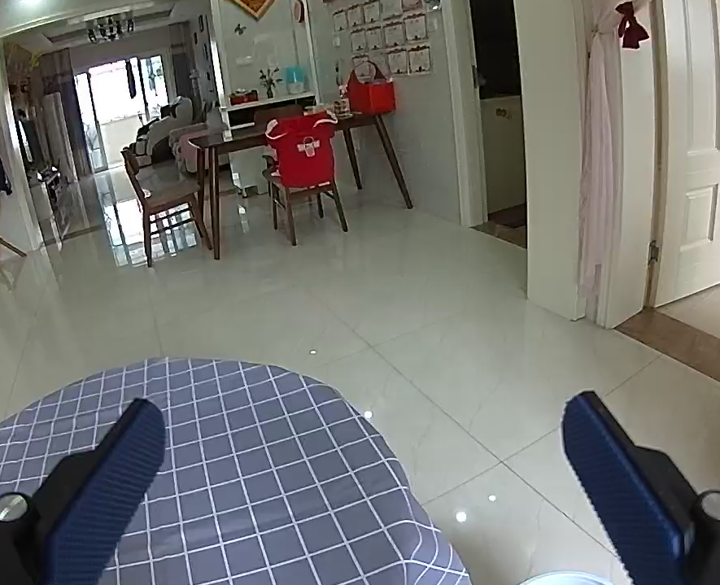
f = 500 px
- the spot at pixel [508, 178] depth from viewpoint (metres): 3.1
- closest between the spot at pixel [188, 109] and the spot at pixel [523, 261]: spot at pixel [523, 261]
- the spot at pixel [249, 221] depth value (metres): 3.7
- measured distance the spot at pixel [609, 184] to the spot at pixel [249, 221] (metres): 2.8
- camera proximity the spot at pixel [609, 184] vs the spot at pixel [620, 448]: spot at pixel [620, 448]
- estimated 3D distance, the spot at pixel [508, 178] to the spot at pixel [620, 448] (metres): 3.2
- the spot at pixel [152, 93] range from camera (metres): 4.8
